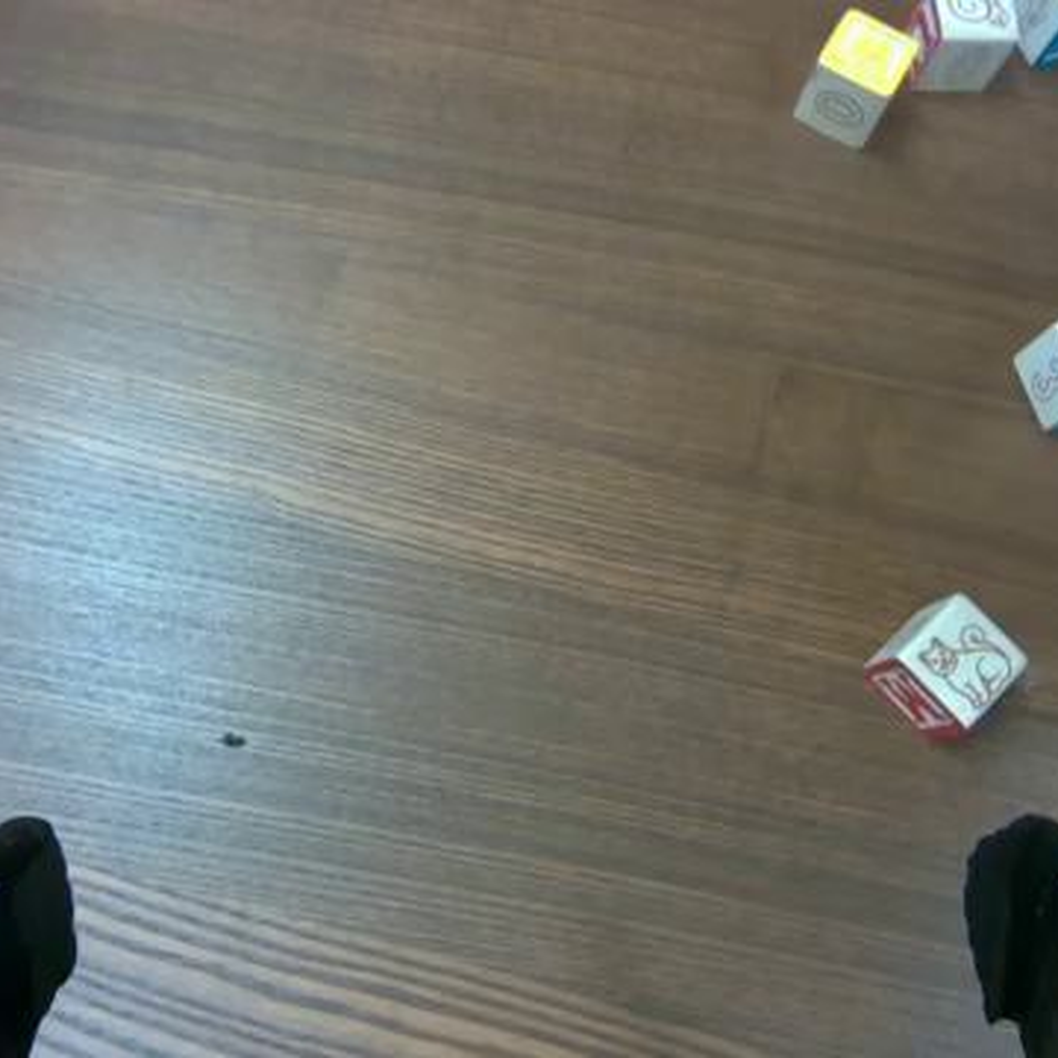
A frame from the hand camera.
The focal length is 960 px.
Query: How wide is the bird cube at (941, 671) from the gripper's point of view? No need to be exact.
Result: 4 centimeters
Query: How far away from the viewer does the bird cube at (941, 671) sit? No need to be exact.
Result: 28 centimeters
